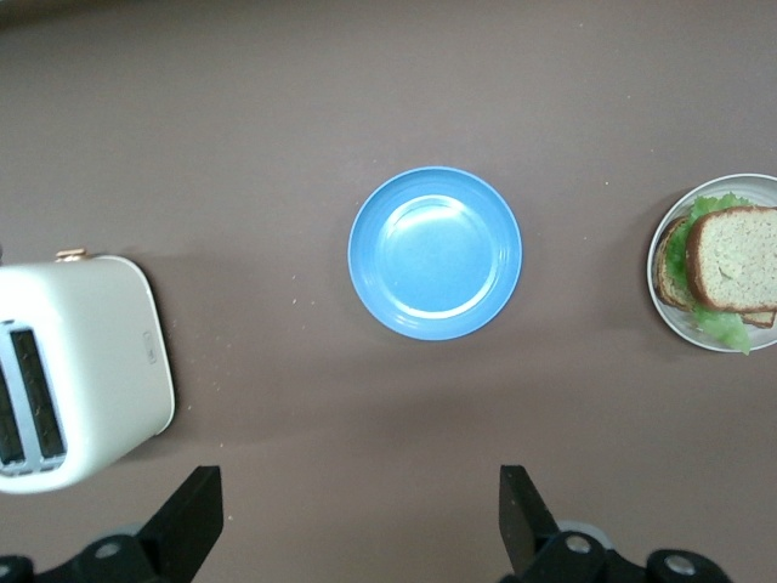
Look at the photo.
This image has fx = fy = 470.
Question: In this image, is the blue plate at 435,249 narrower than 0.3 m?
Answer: Yes

